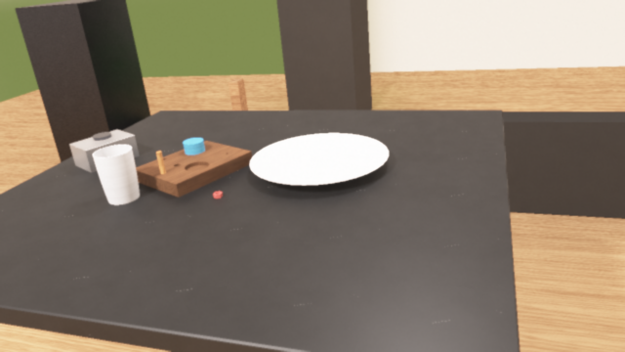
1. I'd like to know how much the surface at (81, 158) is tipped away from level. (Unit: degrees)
90°
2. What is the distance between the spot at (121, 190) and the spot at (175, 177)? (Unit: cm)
9 centimeters
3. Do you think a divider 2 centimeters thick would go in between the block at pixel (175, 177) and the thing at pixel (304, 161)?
no
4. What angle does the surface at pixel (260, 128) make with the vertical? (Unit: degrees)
90°
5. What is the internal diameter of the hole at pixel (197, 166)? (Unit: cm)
5 centimeters
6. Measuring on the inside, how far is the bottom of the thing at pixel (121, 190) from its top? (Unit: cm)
8 centimeters
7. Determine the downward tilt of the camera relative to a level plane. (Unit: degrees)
23°
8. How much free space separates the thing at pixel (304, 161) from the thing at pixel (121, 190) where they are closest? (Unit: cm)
20 centimeters
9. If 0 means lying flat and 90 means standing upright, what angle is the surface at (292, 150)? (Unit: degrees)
19°
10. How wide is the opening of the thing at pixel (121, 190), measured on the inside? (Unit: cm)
6 centimeters
